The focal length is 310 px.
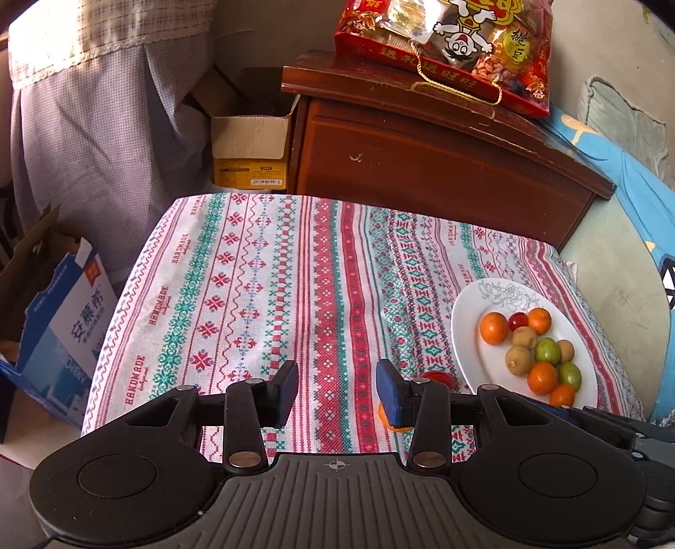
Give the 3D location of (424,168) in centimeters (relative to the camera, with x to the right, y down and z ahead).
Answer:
(10.3, -14.8, 35.0)

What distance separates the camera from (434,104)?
0.909 feet

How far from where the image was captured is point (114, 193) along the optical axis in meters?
0.380

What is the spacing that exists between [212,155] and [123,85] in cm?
21.3

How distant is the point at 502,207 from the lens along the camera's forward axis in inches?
15.25

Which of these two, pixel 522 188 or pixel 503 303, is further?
pixel 522 188

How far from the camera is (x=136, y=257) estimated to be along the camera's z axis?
46.7 cm

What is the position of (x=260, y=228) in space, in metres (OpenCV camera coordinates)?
(-0.085, -0.068, 0.329)

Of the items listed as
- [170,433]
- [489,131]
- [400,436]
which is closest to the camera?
[170,433]

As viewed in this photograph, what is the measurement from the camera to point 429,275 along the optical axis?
32.8cm

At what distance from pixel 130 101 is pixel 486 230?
1.713 feet

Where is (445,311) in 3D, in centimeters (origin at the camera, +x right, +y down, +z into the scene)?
(10.7, 2.0, 30.4)

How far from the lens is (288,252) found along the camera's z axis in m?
0.316

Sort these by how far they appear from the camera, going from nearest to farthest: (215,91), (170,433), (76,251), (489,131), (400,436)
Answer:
(170,433), (400,436), (489,131), (76,251), (215,91)

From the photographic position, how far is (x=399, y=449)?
0.205 meters

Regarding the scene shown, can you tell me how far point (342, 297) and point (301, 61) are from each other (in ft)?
0.952

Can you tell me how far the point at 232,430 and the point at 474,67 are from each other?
0.585m

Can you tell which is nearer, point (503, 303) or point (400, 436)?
point (400, 436)

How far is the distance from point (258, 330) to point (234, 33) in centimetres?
67.8

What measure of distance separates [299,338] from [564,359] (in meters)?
0.271

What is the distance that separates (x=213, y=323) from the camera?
24.4cm

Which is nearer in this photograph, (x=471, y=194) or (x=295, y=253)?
(x=295, y=253)

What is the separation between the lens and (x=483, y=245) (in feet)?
1.296
